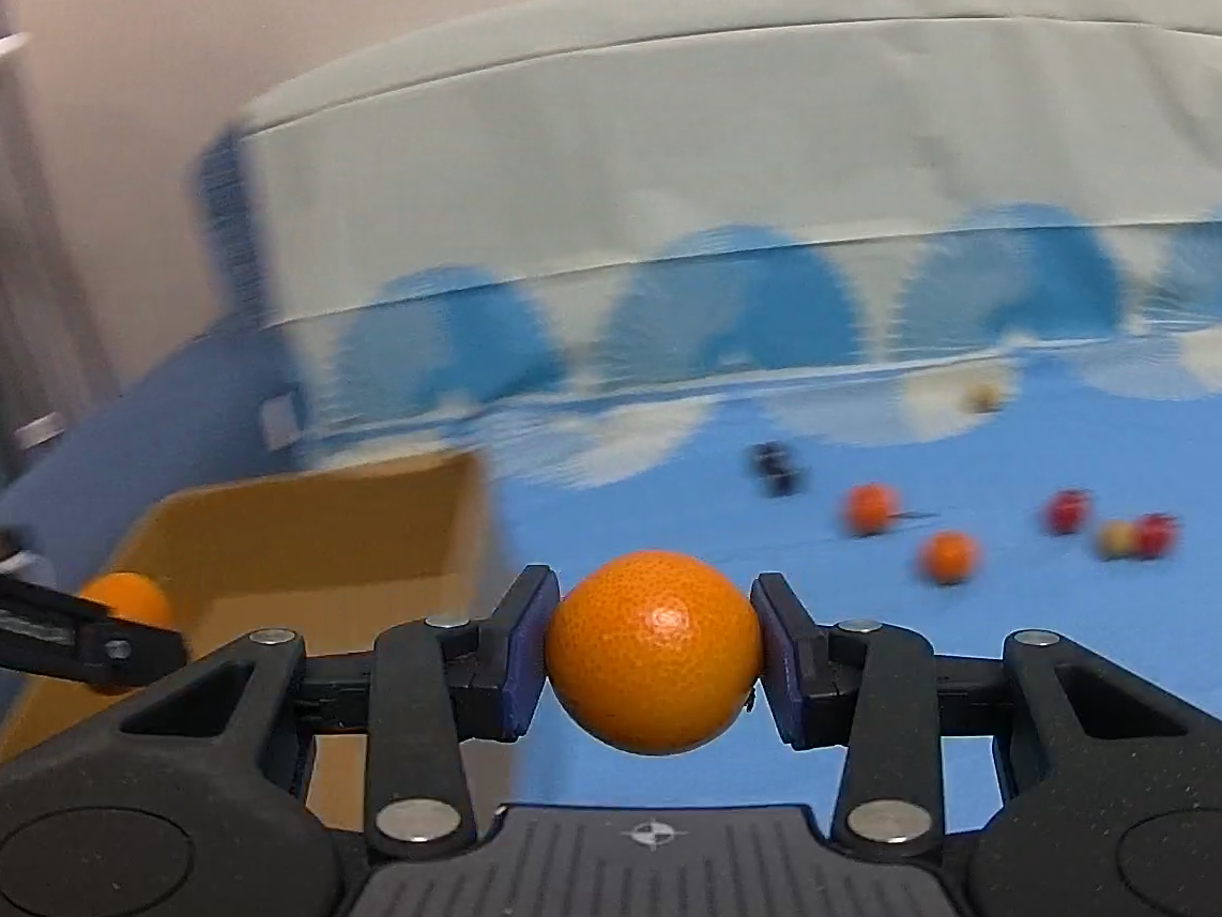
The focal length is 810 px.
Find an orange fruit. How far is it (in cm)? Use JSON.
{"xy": [654, 652], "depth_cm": 11.3}
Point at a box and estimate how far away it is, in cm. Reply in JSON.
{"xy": [345, 554], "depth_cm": 58.7}
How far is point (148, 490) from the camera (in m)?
0.591
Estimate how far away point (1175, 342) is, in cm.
71.3
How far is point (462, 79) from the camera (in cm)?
75.5
